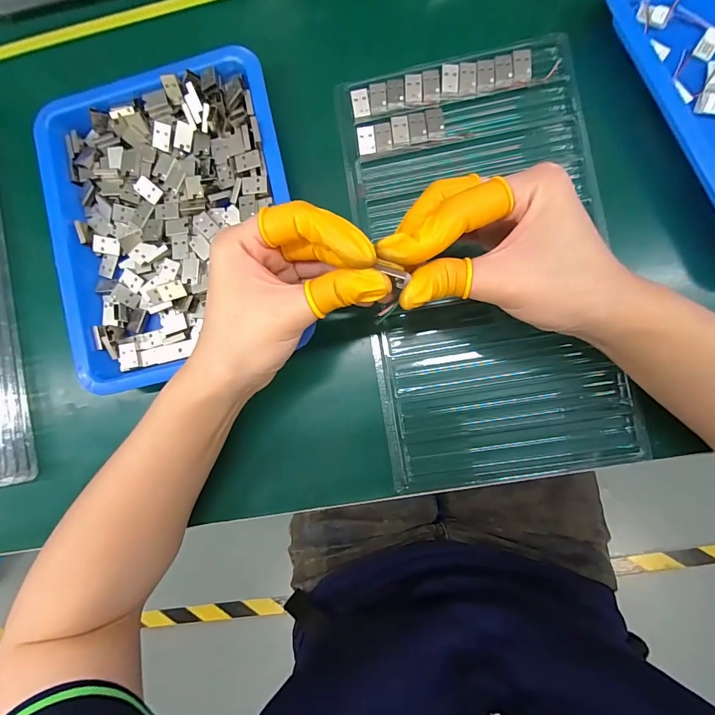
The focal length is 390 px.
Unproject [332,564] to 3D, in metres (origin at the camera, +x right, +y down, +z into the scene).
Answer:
(-0.027, 0.226, 0.421)

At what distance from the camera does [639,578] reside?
77.8 cm

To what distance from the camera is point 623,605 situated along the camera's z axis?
0.790 meters

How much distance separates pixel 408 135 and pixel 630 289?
178 millimetres

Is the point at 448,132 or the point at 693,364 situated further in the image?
the point at 448,132

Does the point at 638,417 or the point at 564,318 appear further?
the point at 638,417

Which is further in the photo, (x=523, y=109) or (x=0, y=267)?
(x=0, y=267)

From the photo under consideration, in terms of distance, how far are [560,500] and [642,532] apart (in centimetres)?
74.6

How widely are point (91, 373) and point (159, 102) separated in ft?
0.659

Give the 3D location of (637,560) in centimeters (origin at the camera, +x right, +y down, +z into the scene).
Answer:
(68.1, 49.3, 93.8)

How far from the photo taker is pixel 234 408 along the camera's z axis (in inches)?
8.87

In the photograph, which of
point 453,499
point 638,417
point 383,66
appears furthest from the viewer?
point 453,499

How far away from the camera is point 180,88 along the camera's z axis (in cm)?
27.0

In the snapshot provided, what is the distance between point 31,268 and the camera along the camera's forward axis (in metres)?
0.321

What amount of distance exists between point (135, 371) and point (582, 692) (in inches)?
13.33

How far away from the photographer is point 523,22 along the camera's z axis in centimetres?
28.5

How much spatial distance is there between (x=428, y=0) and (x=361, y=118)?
128 millimetres

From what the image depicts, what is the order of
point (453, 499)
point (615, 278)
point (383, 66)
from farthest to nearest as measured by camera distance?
1. point (453, 499)
2. point (383, 66)
3. point (615, 278)

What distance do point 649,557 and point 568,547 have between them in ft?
2.515

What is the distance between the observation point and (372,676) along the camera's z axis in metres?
0.248

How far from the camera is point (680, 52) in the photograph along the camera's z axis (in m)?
0.255

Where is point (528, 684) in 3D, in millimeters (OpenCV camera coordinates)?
(99, 189, 223)

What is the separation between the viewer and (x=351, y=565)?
0.416m
